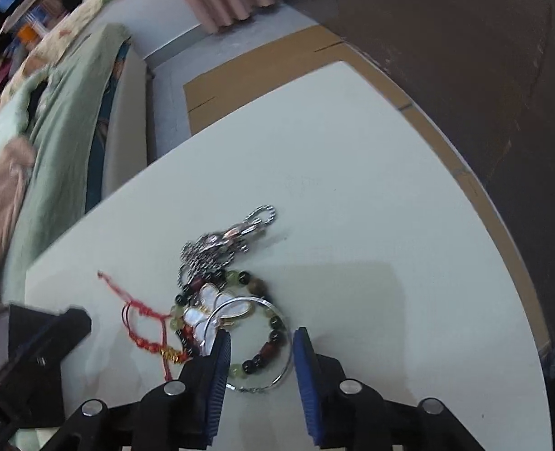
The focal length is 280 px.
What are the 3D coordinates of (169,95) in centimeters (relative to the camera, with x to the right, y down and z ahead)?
(-48.9, -62.6, 114.6)

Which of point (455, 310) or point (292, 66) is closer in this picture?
point (455, 310)

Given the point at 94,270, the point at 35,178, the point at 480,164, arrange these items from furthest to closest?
the point at 480,164
the point at 35,178
the point at 94,270

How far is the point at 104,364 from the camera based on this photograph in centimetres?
16.6

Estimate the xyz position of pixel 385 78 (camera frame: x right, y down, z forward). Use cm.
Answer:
(35.4, -49.0, 77.8)

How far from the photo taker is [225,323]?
15.0cm

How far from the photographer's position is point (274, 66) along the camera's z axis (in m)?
0.973

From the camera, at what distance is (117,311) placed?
180mm

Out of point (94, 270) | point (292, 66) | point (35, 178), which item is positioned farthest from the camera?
point (292, 66)

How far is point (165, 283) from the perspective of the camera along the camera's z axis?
0.175m

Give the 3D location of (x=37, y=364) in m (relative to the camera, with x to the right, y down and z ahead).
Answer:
(-0.114, 0.061, 0.083)

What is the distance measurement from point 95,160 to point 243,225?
59.7 centimetres

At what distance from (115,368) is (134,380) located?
23 mm

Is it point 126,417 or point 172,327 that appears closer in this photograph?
point 126,417

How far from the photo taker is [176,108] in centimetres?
107.3

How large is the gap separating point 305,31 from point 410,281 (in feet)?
4.206

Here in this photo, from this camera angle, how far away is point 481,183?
0.555 meters

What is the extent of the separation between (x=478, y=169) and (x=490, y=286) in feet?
2.003

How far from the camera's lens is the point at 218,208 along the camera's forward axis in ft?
0.602

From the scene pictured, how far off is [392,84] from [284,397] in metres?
0.916

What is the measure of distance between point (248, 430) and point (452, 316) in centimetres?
12.2

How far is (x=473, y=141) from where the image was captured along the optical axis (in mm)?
525

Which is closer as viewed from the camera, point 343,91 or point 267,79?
point 343,91
